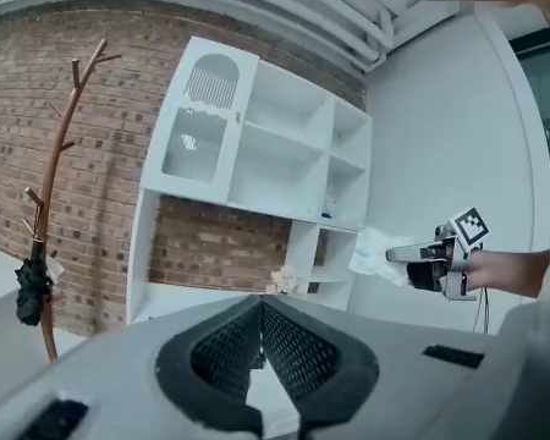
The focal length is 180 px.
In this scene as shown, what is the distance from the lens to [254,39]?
0.91 metres

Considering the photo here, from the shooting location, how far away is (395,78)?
1.08 meters

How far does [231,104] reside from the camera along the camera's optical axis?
592mm

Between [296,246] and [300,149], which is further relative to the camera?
[296,246]

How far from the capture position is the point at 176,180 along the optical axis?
54.1cm

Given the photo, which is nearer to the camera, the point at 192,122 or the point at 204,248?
the point at 192,122

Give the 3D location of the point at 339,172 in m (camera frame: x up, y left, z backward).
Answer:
(0.269, -0.375, -1.030)

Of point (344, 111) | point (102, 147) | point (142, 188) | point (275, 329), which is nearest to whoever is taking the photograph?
point (275, 329)

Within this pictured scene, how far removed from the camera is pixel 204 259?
910 millimetres

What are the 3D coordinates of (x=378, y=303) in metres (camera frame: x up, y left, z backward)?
(-0.544, -0.668, -1.080)

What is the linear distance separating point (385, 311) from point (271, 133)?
47.34 inches

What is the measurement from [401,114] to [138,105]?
1646mm

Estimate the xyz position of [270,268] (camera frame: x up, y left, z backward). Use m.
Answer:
(-0.283, 0.023, -1.068)

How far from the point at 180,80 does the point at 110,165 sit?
554mm

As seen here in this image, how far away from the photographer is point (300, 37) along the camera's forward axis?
40.41 inches

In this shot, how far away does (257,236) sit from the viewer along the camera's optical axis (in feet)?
3.34

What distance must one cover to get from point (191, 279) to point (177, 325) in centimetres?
94.5

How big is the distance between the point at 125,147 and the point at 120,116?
17.4cm

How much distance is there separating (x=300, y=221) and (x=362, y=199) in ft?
1.14

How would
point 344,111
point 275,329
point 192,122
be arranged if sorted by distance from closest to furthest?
point 275,329 < point 192,122 < point 344,111

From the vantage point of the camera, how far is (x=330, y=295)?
1.02 m

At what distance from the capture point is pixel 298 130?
3.249 feet

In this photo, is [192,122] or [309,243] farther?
[309,243]
